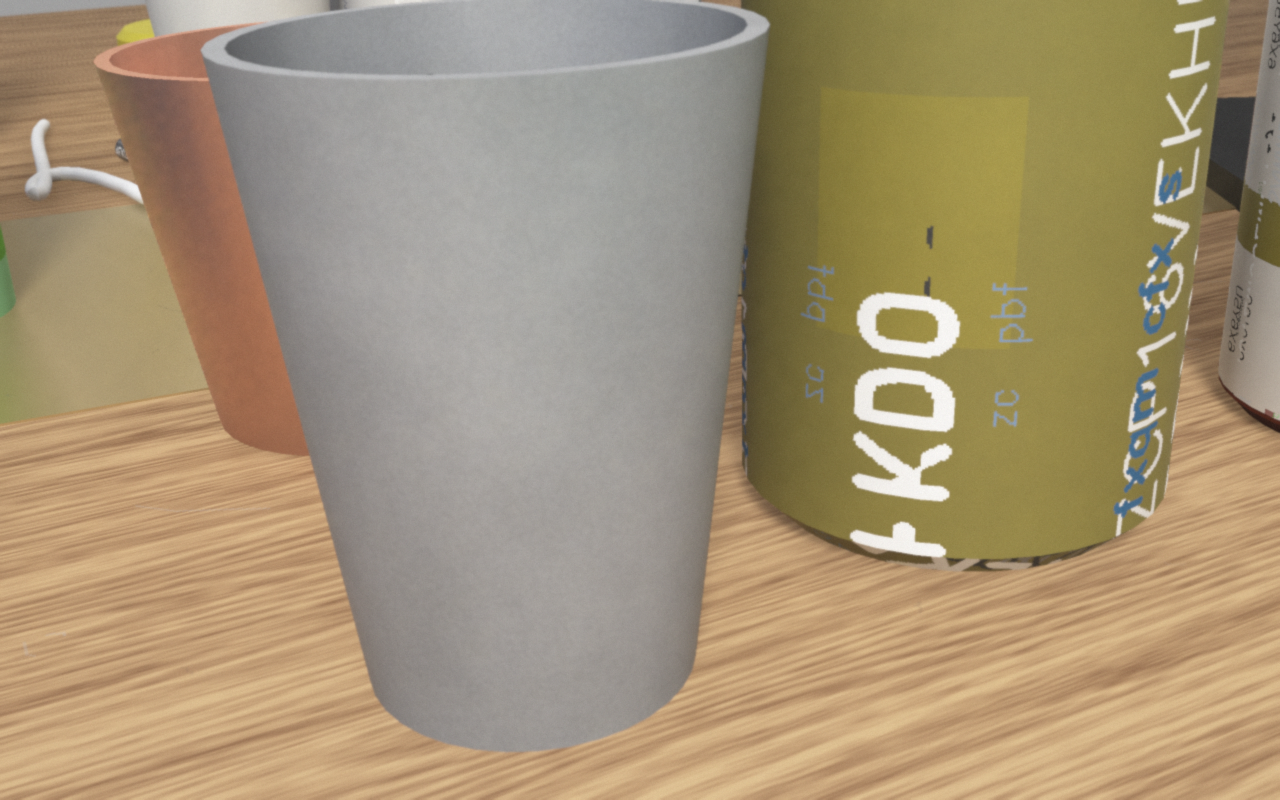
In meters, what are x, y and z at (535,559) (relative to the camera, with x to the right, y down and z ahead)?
(-0.014, 0.022, 0.191)

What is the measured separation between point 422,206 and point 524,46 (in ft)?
0.236

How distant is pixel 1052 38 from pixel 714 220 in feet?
0.218

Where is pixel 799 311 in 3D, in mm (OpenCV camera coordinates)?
(28, -16, 244)

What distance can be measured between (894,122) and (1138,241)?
0.150 feet

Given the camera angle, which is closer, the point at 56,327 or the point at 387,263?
the point at 387,263

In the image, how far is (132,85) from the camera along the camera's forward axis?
0.271 metres

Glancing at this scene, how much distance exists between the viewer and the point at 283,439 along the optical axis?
305mm

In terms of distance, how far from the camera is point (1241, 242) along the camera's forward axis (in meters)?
0.305

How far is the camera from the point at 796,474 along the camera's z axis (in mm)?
256

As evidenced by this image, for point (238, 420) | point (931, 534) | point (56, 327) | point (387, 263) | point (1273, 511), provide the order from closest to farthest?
point (387, 263)
point (931, 534)
point (1273, 511)
point (238, 420)
point (56, 327)

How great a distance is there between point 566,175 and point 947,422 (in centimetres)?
9.8

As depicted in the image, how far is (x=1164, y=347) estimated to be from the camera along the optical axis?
24.2 centimetres

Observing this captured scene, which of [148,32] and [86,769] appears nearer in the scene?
[86,769]

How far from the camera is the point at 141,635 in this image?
24.1 centimetres

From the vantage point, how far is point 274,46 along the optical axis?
0.205 m

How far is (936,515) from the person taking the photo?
0.795 ft
